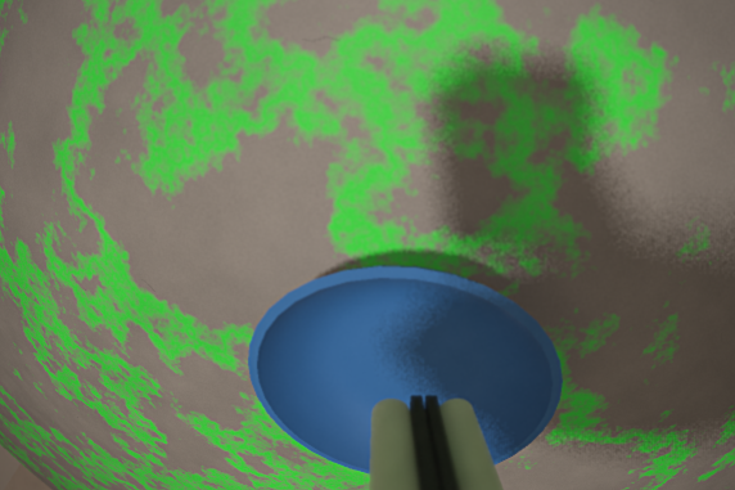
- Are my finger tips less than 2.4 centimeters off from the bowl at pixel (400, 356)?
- No.
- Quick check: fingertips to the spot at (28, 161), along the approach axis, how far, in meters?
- 0.051 meters.
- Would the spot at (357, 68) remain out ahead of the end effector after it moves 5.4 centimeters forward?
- No.
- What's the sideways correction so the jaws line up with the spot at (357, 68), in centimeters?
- Left: 1.4 centimeters.
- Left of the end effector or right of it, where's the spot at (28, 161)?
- Left.
